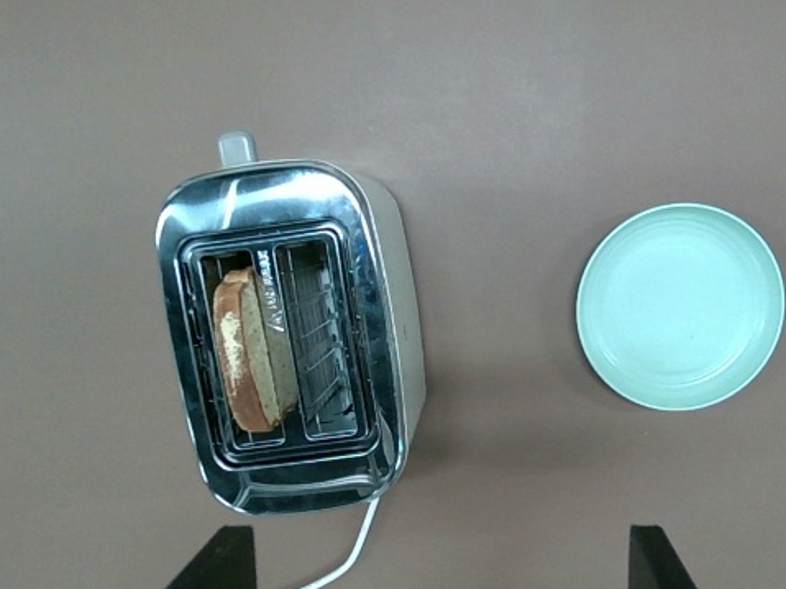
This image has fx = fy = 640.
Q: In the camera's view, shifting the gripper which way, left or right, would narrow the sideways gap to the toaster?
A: left
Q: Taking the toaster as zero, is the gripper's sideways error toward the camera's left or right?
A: right
